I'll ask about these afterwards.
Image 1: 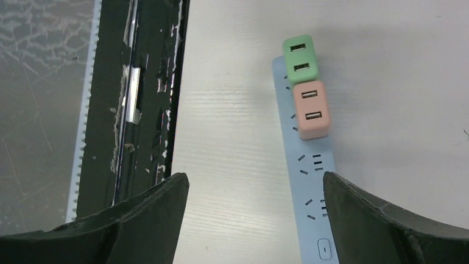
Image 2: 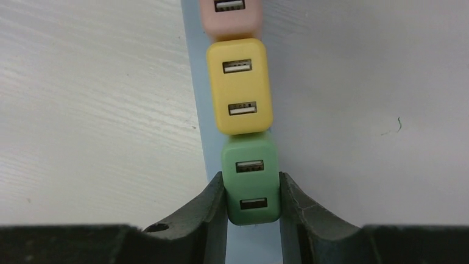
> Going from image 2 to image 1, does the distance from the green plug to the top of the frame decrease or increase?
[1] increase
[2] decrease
2
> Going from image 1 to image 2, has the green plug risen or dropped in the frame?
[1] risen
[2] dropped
2
